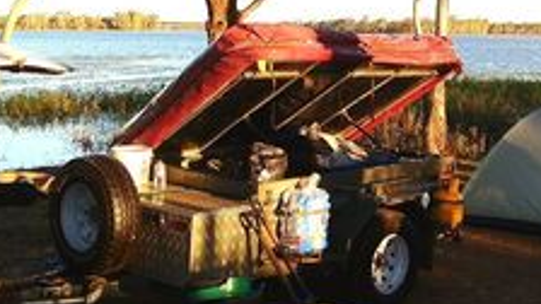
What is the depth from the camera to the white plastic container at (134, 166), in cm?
760.9
